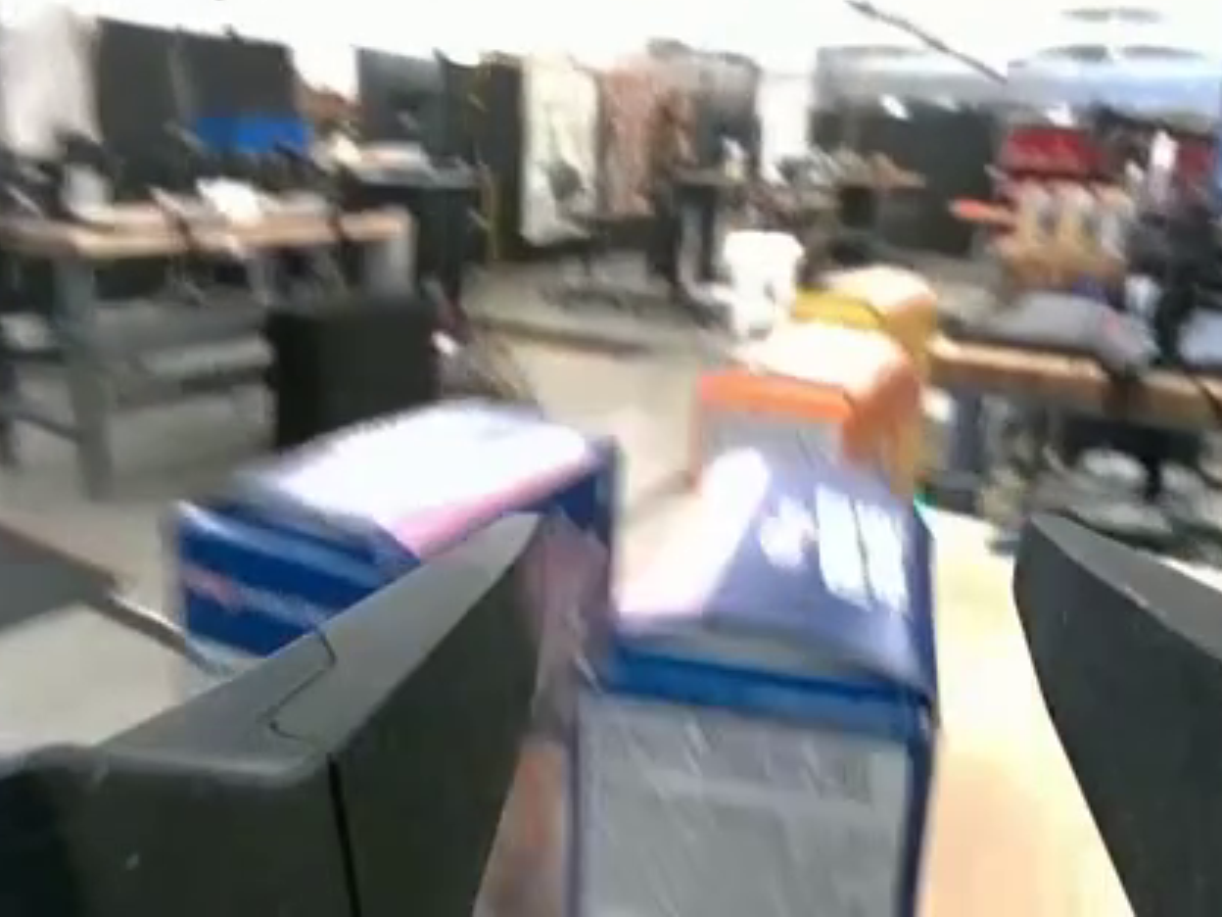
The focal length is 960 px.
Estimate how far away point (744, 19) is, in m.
5.414
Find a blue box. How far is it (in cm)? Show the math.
Location: (756, 709)
Edge pixels: (593, 683), (936, 689)
Apparent size = √((936 − 593)² + (689 − 683)²) = 343 px
Physical size ≈ 3.9 cm
Depth = focal length × physical size / apparent size = 960 × 3.9 / 343 = 10.9 cm
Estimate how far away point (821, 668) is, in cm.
10.6
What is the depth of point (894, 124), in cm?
524.8
